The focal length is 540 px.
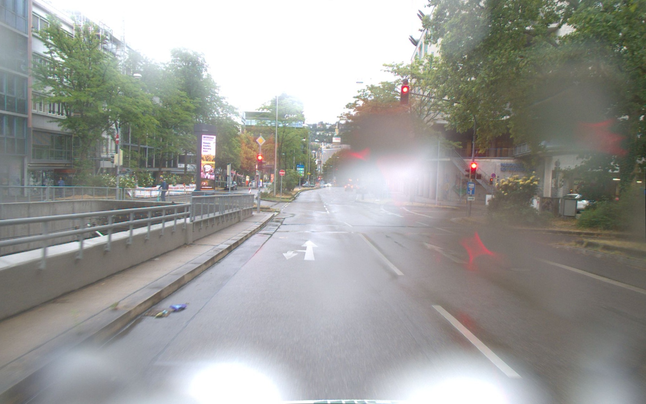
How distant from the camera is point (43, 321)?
18.3ft

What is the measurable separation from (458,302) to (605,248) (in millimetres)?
8960

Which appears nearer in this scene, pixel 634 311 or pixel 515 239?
pixel 634 311

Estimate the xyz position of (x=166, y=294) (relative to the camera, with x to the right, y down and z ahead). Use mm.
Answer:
(-2297, 1297, 7710)

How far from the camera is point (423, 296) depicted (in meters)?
8.35

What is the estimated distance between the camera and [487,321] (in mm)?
6740

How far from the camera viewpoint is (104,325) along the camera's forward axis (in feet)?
18.2

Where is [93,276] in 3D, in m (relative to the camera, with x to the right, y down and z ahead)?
(-3.30, 1.04, 7.64)

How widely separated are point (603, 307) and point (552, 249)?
323 inches

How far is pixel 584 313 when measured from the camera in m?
7.25

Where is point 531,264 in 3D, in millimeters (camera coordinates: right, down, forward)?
(4569, 1399, 12194)

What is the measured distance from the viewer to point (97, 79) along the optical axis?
43.0 meters

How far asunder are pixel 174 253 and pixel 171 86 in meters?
51.6

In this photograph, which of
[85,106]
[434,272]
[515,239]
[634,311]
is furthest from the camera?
[85,106]

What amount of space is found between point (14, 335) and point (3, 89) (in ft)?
155

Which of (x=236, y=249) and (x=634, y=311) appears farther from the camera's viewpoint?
(x=236, y=249)

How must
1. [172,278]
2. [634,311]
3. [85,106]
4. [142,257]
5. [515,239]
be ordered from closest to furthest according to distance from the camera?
[634,311] → [172,278] → [142,257] → [515,239] → [85,106]

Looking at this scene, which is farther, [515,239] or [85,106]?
[85,106]

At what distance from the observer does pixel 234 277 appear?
9690 millimetres

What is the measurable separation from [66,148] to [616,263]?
51725 millimetres

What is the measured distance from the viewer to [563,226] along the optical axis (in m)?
24.0

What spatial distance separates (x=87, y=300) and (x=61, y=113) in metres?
42.5

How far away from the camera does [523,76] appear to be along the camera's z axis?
29.3m
